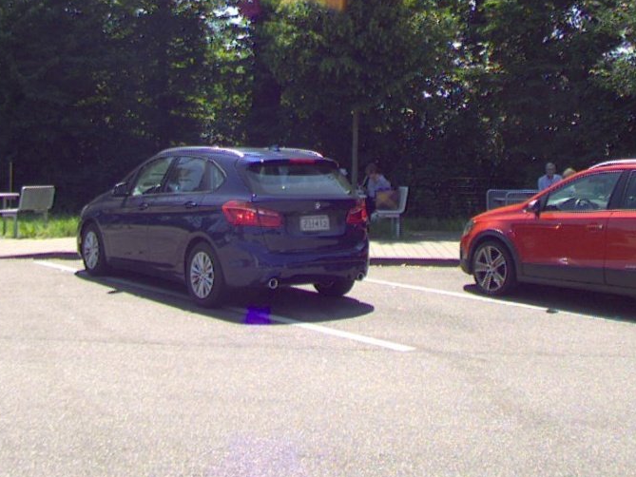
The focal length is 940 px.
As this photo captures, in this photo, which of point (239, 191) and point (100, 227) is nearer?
point (239, 191)

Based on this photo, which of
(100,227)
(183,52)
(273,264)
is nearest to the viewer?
(273,264)

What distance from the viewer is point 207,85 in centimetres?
2682

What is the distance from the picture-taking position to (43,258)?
1301cm

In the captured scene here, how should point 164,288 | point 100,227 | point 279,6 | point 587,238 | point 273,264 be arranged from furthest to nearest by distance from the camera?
point 279,6 > point 100,227 > point 164,288 > point 587,238 > point 273,264

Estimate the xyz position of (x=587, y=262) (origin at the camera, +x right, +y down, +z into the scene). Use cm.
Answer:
(264, 21, 962)

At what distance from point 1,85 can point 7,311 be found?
18521mm

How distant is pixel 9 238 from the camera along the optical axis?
607 inches

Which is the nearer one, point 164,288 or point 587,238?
point 587,238

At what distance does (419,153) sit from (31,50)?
11.3 meters

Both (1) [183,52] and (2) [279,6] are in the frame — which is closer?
(2) [279,6]

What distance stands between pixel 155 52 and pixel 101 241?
16844mm

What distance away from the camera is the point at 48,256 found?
43.0 ft

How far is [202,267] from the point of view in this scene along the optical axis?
30.6 feet

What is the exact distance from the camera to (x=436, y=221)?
2164 cm

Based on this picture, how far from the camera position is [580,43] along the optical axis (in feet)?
80.0

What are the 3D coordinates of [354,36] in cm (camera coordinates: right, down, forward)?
(65, -363, 1741)

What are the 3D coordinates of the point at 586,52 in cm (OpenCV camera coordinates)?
(682, -459, 2442)

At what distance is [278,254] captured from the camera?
8.96 m

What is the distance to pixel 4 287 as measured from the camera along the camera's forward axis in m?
10.3

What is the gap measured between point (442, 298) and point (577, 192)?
179cm

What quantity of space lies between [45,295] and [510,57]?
1940 centimetres

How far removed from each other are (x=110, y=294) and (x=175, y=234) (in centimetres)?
93
